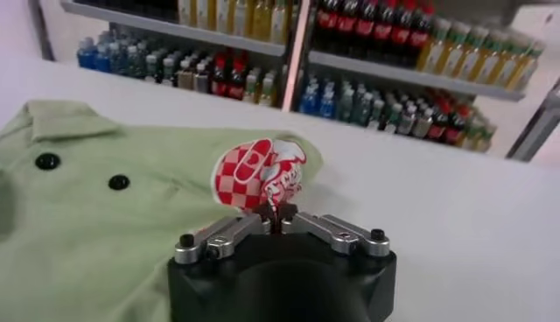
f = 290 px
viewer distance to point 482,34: 42.0 inches
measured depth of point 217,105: 15.5 inches
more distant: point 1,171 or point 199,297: Point 1,171
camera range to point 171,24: 43.5 inches
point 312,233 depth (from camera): 8.0 inches
